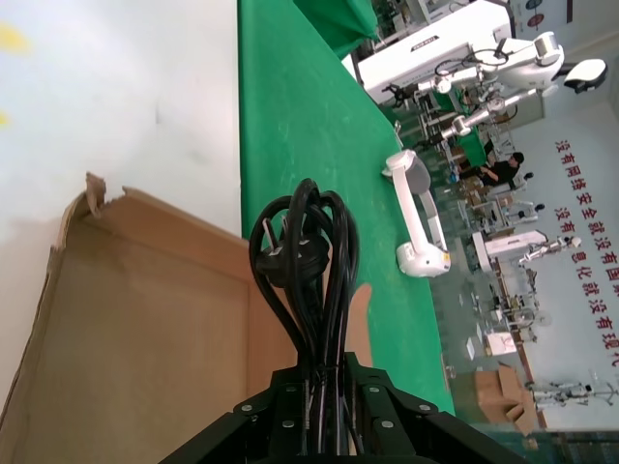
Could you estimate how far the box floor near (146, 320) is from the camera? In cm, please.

Roughly 26.6 cm

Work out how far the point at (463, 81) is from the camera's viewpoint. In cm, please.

Roughly 224.5 cm

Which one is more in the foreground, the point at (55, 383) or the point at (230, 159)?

The point at (55, 383)

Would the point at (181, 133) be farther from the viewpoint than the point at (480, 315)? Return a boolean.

False

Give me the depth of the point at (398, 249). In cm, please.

Roughly 71.1 cm

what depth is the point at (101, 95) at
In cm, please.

Roughly 29.2 cm

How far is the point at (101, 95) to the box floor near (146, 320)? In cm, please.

Roughly 17.8 cm

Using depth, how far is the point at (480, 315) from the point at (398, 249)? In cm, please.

Roughly 516.6 cm

